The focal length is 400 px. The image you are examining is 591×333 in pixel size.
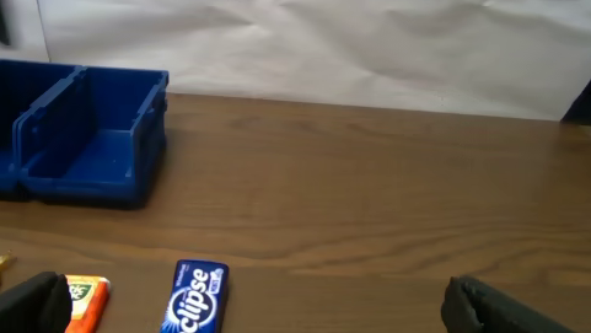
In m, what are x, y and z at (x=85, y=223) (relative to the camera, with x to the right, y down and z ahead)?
(-0.183, 0.049, 0.337)

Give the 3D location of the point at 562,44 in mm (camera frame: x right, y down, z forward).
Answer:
(380, -175, 602)

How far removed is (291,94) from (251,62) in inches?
3.11

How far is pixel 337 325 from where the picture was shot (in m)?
0.29

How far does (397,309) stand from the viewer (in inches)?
12.23

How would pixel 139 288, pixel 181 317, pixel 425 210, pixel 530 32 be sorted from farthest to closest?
pixel 530 32 > pixel 425 210 > pixel 139 288 > pixel 181 317

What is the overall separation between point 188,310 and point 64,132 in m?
0.24

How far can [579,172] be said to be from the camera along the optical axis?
53.5 cm

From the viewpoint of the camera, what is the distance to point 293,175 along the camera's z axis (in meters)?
0.44

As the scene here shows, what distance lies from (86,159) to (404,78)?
45.3 centimetres

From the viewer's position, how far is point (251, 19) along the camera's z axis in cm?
55.0

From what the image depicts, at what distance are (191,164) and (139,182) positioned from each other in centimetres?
8.8

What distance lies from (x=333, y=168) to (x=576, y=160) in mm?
344

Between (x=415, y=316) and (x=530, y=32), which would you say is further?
(x=530, y=32)

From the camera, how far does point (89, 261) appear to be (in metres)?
0.30

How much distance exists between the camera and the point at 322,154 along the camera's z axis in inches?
19.23

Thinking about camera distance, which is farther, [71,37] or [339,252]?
[71,37]

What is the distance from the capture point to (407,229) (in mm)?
391

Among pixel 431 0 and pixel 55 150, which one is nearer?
pixel 55 150

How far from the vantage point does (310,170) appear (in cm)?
45.6

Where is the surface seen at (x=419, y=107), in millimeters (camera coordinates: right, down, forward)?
(192, -93, 643)

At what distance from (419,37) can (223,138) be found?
0.32m

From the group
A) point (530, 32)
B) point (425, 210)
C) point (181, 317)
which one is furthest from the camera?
point (530, 32)
